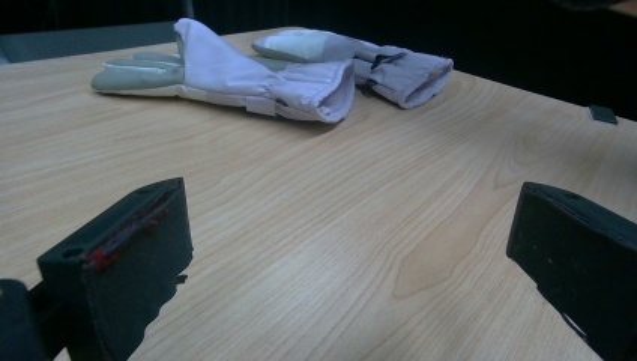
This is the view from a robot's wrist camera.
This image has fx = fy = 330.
> I want to know how far the woodgrain counter at pixel (316, 218) is from the camera. Use cm.
19.2
> What's the distance to the spot at (624, 155) from the camera position in cm?
27.7
> Looking at this photo, what's the depth of the spot at (352, 203) in cm?
20.6
> I'd like the distance from the camera to the spot at (437, 131). Use cm.
29.6
> How far off is the woodgrain counter at pixel (316, 218) from the spot at (582, 327) in cm?
13.7
> What's the depth to the spot at (616, 113) in cm?
38.0
